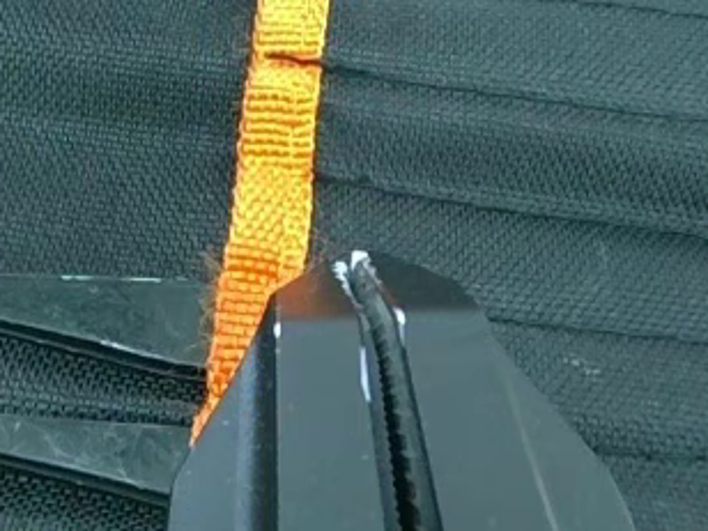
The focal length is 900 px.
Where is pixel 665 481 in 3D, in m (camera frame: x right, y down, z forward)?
(0.033, 0.023, 0.099)

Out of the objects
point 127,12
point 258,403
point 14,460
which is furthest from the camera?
point 127,12

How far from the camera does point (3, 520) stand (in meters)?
0.091

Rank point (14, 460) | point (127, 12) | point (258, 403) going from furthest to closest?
point (127, 12) > point (14, 460) > point (258, 403)

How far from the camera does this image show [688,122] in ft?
0.372

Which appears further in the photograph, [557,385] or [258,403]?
[557,385]

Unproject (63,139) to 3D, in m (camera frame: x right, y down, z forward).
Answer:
(-0.037, -0.016, 0.112)

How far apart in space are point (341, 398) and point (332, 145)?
54mm

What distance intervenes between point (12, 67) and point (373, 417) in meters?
0.078

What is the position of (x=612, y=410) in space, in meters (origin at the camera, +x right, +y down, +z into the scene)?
(0.029, 0.016, 0.104)

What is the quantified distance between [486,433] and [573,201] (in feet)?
0.175

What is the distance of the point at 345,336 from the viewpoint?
73 millimetres

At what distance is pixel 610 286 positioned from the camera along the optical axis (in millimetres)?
113

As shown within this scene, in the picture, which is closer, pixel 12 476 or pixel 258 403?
pixel 258 403

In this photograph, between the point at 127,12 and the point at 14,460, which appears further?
the point at 127,12

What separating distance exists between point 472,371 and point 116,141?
0.061m

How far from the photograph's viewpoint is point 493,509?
0.062 metres

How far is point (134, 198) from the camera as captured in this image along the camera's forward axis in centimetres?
10.9

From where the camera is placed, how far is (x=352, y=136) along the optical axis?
11.5 centimetres

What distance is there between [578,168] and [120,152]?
5.7cm

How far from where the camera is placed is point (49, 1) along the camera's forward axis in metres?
0.121

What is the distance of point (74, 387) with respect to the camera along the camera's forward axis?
97mm

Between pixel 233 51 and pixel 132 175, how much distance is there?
23 millimetres
